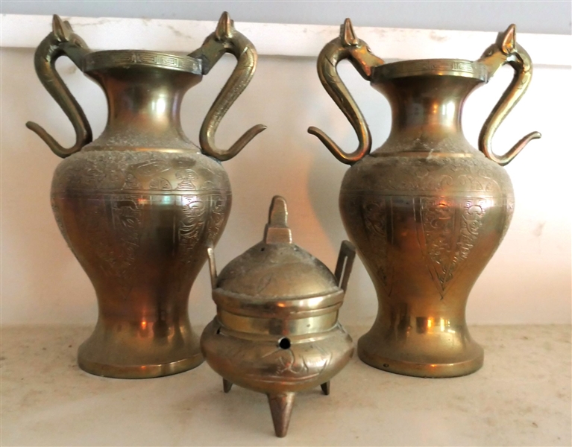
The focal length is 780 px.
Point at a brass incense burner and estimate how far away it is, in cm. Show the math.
Location: (279, 319)
Edge pixels: (277, 435), (286, 203)
Size in pixels = √((286 - 277)² + (435 - 203)²) = 232 px
Actual size ≈ 13.5 cm
Depth = focal length · actual size / size in pixels = 780 · 13.5 / 232 = 45.4 cm
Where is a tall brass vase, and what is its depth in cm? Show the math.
Location: (143, 194)
Edge pixels: (140, 376), (146, 51)
Size in pixels = √((146 - 140)² + (376 - 51)²) = 325 px
Actual size ≈ 22.0 cm
Depth = focal length · actual size / size in pixels = 780 · 22.0 / 325 = 52.8 cm
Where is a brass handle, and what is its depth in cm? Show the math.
Location: (231, 86)
Edge pixels: (224, 160), (227, 13)
Size in pixels = √((227 - 224)² + (160 - 13)²) = 147 px
Actual size ≈ 10.5 cm
Depth = focal length · actual size / size in pixels = 780 · 10.5 / 147 = 55.7 cm
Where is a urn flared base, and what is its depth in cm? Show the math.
Location: (139, 352)
Edge pixels: (77, 353), (200, 350)
Size in pixels = √((200 - 77)² + (353 - 350)²) = 123 px
Actual size ≈ 8.4 cm
Depth = focal length · actual size / size in pixels = 780 · 8.4 / 123 = 53.3 cm
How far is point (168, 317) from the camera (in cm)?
54.0
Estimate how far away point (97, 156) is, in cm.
51.3
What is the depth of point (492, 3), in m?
0.678
